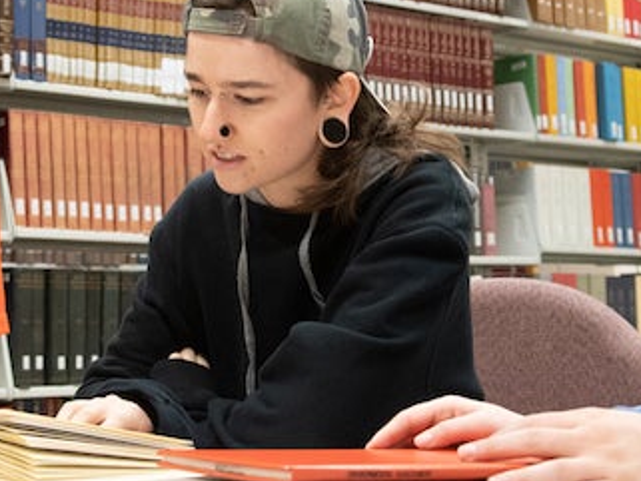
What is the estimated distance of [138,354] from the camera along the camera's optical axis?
1827 mm

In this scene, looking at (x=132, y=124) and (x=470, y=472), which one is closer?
(x=470, y=472)

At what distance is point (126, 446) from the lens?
1.28m

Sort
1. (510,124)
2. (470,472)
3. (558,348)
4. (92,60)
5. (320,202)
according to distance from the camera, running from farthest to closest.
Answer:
(510,124) → (92,60) → (558,348) → (320,202) → (470,472)

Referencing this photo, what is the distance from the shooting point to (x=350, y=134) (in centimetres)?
179

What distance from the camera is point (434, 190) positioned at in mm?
1685

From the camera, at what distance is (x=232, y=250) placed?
180 cm

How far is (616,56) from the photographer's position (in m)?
5.67

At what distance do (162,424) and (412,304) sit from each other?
0.30 m

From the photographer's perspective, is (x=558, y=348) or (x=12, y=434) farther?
(x=558, y=348)

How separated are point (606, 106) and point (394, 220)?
149 inches

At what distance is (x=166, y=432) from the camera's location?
155 cm

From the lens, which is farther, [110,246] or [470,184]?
[110,246]

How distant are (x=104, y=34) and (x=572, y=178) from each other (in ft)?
6.50

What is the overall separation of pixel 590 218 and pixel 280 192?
3.58 m

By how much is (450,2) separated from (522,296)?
2.77m

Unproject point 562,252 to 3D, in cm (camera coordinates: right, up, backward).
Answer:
(85, -4, -506)

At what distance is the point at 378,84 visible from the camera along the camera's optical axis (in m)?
4.47

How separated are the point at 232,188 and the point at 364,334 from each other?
26 centimetres

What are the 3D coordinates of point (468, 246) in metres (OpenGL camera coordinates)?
(0.17, -0.01, -1.67)

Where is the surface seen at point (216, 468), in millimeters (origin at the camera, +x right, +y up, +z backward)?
(-72, -158, -1007)

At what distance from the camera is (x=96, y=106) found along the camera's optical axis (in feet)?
13.1

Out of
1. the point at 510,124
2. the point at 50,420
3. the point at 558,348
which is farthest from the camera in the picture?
the point at 510,124
